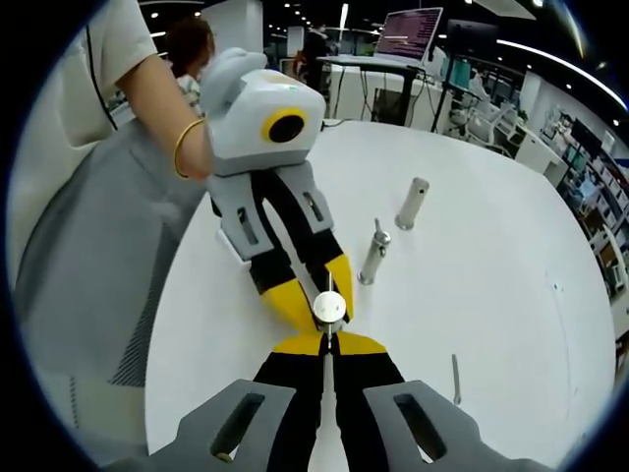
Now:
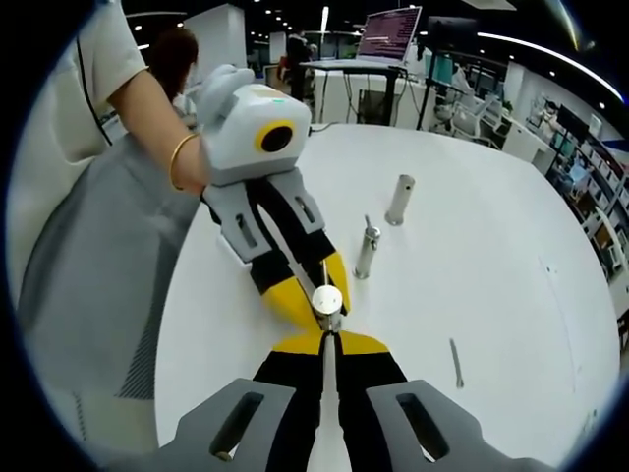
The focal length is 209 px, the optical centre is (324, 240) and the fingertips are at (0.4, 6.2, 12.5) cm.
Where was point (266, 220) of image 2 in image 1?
[271, 216]
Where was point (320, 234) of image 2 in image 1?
[328, 234]
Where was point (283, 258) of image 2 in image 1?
[285, 258]
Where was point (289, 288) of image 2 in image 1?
[290, 292]
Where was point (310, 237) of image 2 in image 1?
[316, 237]
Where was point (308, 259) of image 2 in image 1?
[312, 260]
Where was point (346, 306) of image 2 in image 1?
[349, 313]
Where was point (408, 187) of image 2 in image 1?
[421, 191]
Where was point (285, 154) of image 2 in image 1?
[295, 146]
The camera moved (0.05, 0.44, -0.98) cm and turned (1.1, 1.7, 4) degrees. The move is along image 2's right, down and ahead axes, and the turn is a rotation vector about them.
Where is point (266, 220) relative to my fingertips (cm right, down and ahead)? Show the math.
In image 1: (271, 216)
Lens distortion: small
With the camera's turn undone = (271, 216) rotated by (-1.1, -1.7, -4) degrees = (263, 224)
Shift in y = 224 - 220 = 4 px, too small to triangulate
Depth by eye ≈ 26.0 cm
Right of the camera ≈ -7.4 cm
Down from the camera ≈ -2.5 cm
From the fingertips = (right, down, depth) - fingertips = (-7.4, -2.5, 26.0) - (0.4, 6.2, 12.5) = (-7.8, -8.7, 13.5) cm
Between the fingers? no
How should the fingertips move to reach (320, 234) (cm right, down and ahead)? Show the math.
In image 1: (328, 234)
Lens distortion: small
With the camera's turn undone = (328, 234) rotated by (-1.1, -1.7, -4) degrees = (322, 238)
Shift in y = 238 - 234 = 4 px, too small to triangulate
Depth by eye ≈ 16.6 cm
Right of the camera = (x - centre x) · depth / focal length = (320 - 324) · 16.6 / 209 = -0.3 cm
Down from the camera = (y - centre y) · depth / focal length = (234 - 240) · 16.6 / 209 = -0.5 cm
From the fingertips = (right, down, depth) - fingertips = (-0.3, -0.5, 16.6) - (0.4, 6.2, 12.5) = (-0.7, -6.7, 4.1) cm
Between the fingers? no
